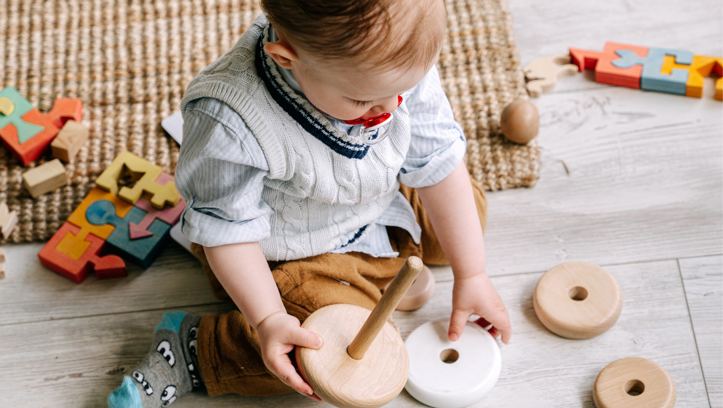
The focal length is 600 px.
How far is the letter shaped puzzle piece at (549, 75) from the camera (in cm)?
97.3
